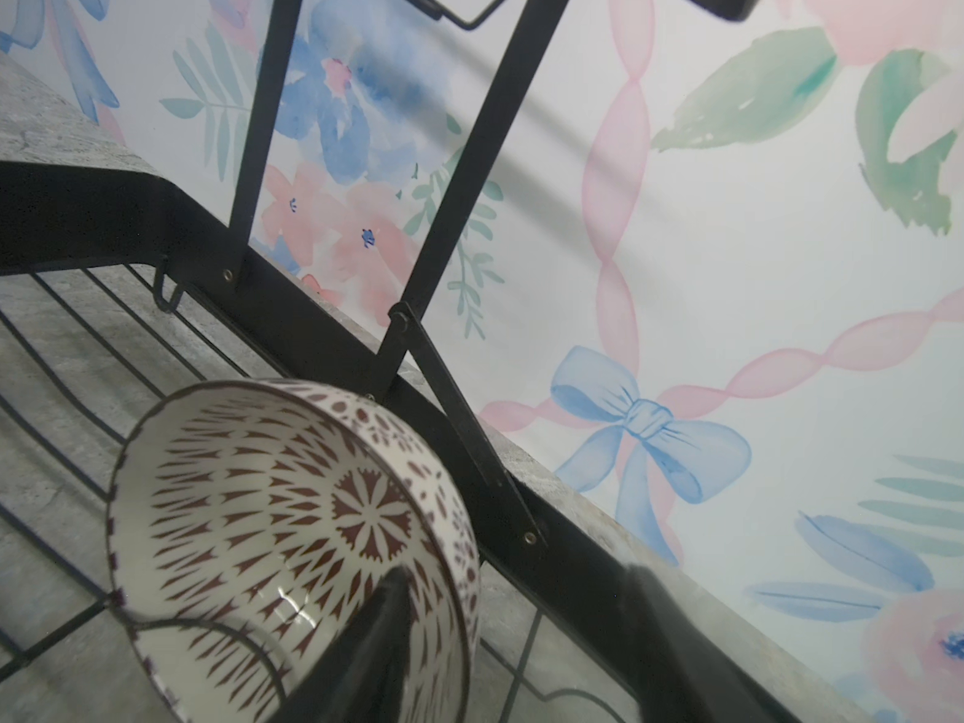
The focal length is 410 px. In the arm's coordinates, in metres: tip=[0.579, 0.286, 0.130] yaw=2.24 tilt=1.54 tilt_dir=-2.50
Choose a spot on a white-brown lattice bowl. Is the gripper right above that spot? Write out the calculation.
White-brown lattice bowl: at (280, 490)
Spot straight below the gripper: (453, 656)
Offset right in the image ~ -0.060 m
Offset up in the image ~ 0.050 m
Image right, in the arm's axes = (cos(yaw), sin(yaw)) = (cos(2.24), sin(2.24)) = (-0.620, 0.784)
Image up, in the arm's axes = (-sin(yaw), cos(yaw)) = (-0.784, -0.620)
Move = offset right * image right + offset up * image up = -0.060 * (-0.620, 0.784) + 0.050 * (-0.784, -0.620) = (-0.002, -0.078) m
Target = tip + move = (0.579, 0.286) + (-0.002, -0.078) = (0.577, 0.208) m
Length of the move = sqrt((-0.002)**2 + (-0.078)**2) = 0.078 m
Lined up (within 0.02 m)? 0.078 >= 0.02, so no
